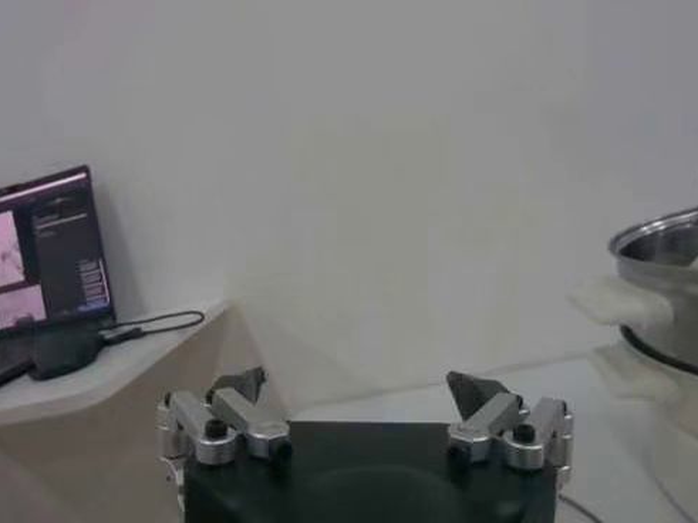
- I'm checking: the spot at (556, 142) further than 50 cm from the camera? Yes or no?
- yes
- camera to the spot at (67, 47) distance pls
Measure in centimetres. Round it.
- 73 cm.
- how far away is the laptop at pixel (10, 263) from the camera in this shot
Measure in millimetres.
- Somewhere near 756 mm.
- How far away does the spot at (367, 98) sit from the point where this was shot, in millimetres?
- About 682 mm.
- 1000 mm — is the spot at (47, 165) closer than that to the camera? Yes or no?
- yes
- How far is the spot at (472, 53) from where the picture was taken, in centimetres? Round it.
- 65 cm or so.
